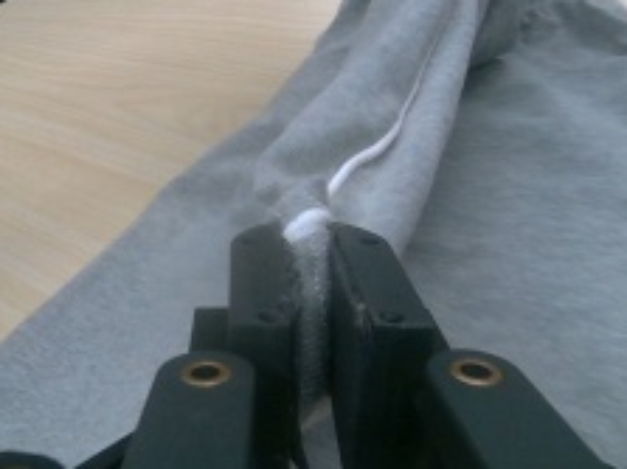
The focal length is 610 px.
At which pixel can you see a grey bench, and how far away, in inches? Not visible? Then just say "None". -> None
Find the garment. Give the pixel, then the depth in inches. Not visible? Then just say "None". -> (563, 178), 10.5 inches
